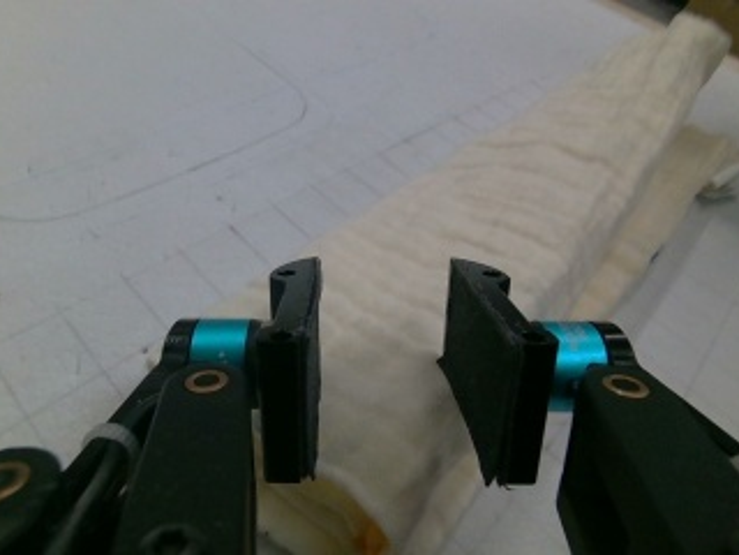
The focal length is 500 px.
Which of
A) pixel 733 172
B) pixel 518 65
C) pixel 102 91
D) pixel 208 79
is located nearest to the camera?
pixel 102 91

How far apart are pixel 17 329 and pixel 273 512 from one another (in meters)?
0.091

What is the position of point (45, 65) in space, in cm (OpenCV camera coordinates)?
(-14.0, -9.1, 20.5)

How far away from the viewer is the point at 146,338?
13.7cm

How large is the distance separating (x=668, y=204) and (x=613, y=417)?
21.8 cm

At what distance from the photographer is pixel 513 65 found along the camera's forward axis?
0.310m

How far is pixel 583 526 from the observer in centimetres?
7.0

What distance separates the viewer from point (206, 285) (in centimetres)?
15.3

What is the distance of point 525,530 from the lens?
0.130 meters

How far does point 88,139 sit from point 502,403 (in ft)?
0.590

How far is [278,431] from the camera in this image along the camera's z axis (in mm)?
74

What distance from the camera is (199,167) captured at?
0.187 metres

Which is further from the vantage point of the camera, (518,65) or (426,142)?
(518,65)

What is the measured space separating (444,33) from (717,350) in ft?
0.773

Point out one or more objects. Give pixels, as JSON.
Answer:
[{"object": "towel", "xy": [493, 220]}]

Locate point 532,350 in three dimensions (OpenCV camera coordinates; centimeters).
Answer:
(2.3, 1.0, 7.4)

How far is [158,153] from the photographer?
0.612 feet

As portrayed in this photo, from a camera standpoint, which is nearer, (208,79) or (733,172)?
(208,79)
